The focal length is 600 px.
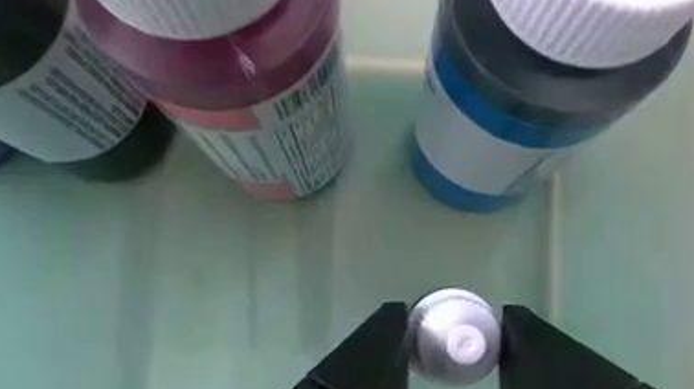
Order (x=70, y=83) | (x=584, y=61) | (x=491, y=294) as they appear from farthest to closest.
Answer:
(x=491, y=294)
(x=70, y=83)
(x=584, y=61)

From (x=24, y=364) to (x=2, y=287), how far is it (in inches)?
0.78

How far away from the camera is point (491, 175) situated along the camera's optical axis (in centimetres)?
11.1

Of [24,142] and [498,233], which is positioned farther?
[498,233]

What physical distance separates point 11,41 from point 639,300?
5.58 inches

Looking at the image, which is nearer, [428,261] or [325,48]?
[325,48]

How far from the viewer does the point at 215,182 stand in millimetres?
155

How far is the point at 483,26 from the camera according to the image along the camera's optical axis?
0.246ft

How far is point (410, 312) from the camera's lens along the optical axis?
4.05 inches

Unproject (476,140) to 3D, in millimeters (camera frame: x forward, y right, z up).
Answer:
(96, 21, 9)

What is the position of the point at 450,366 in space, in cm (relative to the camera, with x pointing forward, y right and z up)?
(9.4, 1.7, -2.8)

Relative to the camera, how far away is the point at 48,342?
0.148 m

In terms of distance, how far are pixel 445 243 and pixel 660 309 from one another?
58 millimetres

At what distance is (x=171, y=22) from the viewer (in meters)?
0.068

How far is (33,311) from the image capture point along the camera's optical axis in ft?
0.493

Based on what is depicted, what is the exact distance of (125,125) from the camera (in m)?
0.128

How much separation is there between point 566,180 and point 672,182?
0.029m

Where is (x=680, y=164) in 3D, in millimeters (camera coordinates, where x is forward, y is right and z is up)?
(151, 89, 8)

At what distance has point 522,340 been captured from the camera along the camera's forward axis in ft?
0.278

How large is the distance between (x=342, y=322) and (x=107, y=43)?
9.0 cm

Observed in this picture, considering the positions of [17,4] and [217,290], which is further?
[217,290]

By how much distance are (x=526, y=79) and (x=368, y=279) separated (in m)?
0.083

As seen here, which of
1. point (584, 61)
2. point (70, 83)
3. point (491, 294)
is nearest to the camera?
point (584, 61)
